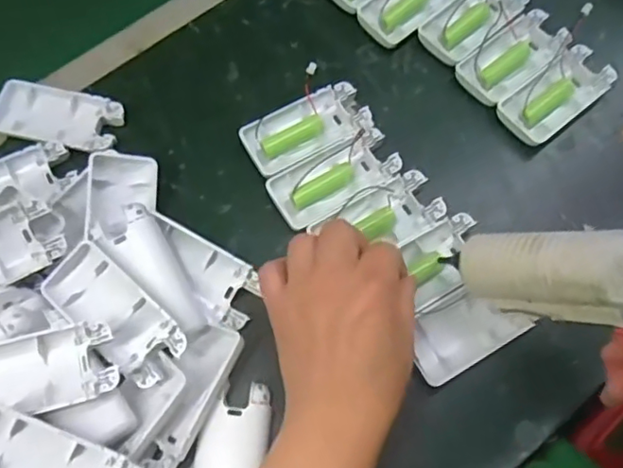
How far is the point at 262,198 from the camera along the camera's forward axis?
430mm

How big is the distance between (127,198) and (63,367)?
0.405 feet

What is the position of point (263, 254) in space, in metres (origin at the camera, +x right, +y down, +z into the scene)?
(-0.033, 0.014, 0.404)

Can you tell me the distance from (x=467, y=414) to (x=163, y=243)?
227mm

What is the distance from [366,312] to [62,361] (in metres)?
0.183

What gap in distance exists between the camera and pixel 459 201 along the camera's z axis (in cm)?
43.6

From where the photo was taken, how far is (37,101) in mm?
444

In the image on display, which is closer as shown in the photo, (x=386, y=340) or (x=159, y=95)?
(x=386, y=340)

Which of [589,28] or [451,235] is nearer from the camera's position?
[451,235]

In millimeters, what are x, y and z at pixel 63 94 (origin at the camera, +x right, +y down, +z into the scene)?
(-190, -107, 446)

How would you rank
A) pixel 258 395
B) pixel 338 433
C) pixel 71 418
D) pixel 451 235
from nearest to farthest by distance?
pixel 338 433 → pixel 71 418 → pixel 258 395 → pixel 451 235

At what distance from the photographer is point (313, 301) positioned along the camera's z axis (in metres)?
0.329

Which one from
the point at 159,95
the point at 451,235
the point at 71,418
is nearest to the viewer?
the point at 71,418

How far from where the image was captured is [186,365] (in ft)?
1.248

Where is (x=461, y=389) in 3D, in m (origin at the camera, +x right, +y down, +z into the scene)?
(0.098, 0.101, 0.381)

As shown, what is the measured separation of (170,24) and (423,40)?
0.689 ft

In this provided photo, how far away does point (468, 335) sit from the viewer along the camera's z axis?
0.391 meters

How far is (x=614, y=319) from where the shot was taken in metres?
0.310

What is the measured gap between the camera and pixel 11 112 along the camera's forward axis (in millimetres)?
438

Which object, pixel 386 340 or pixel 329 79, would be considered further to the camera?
pixel 329 79

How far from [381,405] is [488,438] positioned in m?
0.106

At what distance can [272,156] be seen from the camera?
436 mm

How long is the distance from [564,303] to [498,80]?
0.210 meters
